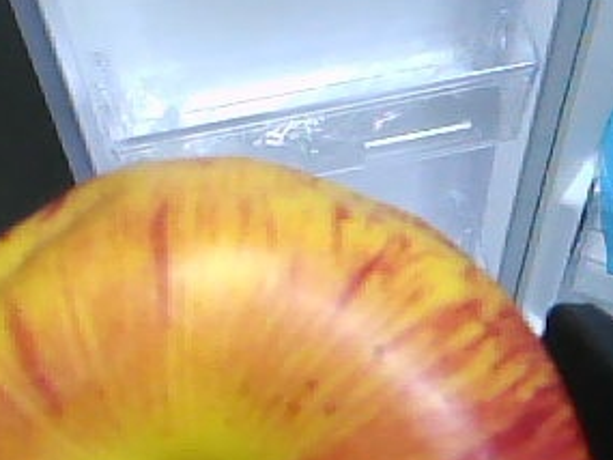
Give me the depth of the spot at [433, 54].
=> roughly 733 mm
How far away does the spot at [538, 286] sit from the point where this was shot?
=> roughly 1156 mm
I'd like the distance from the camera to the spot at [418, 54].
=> roughly 733 mm
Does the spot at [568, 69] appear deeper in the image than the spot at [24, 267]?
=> yep
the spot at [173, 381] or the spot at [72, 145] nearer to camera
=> the spot at [173, 381]
